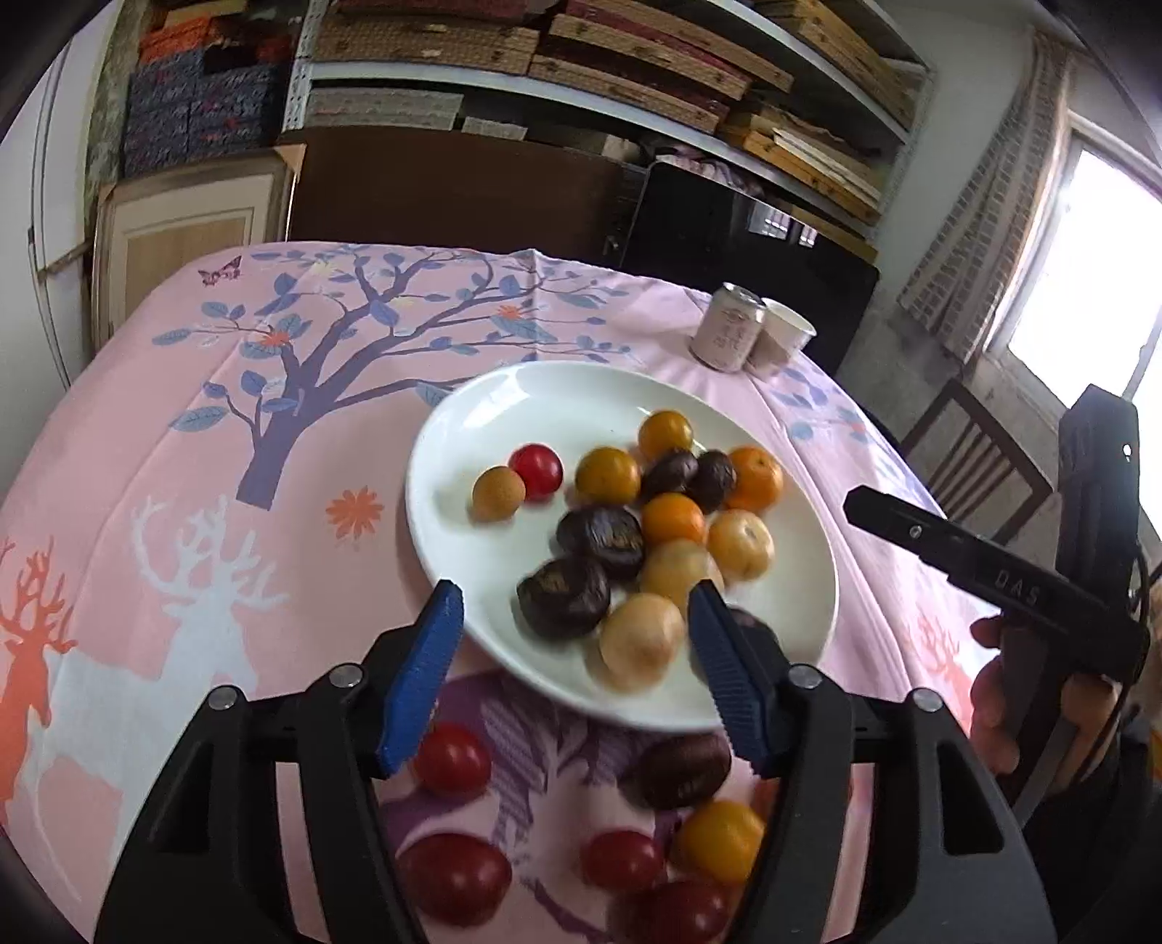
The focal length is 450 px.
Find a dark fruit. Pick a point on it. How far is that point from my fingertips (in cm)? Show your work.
Where the fingertips would meet: pixel (573, 595), depth ≈ 13.1 cm
Dark fruit: pixel (563, 601), depth ≈ 18.4 cm
Forward = object depth − fingertip depth = 18.4 − 13.1 = 5.3 cm
Right of the fingertips ≈ -0.5 cm
Down from the fingertips ≈ 1.7 cm
Distance = √(forward² + right² + down²) = √(5.3² + (-0.5)² + 1.7²) = 5.6 cm
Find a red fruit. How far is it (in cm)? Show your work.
Pixel: (538, 467)
Edges: (524, 446), (551, 495)
Size in the image = √((551 − 524)² + (495 − 446)²) = 56 px
Physical size ≈ 3.0 cm
Depth = focal length × physical size / size in the image = 450 × 3.0 / 56 = 24.1 cm
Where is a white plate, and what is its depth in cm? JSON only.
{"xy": [571, 407], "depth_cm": 31.1}
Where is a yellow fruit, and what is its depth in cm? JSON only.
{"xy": [740, 542], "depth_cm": 23.1}
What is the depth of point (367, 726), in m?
0.065
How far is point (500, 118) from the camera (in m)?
0.897
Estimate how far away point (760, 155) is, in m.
0.944
